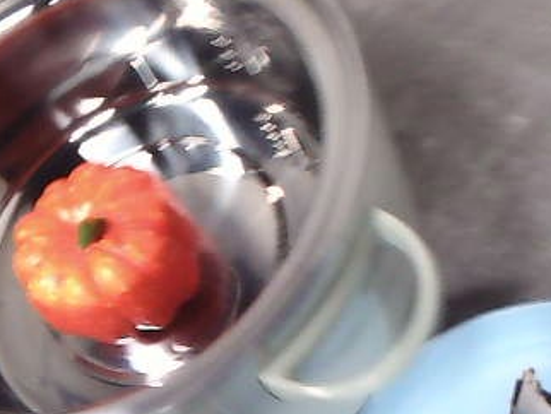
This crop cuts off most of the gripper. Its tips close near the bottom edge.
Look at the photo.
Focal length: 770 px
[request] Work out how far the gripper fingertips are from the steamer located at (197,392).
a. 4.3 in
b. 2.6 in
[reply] a.
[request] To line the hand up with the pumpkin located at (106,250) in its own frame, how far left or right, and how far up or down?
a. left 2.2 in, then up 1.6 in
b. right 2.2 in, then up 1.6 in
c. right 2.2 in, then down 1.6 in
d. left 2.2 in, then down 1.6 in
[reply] d.
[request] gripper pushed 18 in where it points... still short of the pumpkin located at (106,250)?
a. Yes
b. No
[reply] b.
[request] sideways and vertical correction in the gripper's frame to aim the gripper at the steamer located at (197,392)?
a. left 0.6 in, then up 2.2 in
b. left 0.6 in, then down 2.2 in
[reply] b.
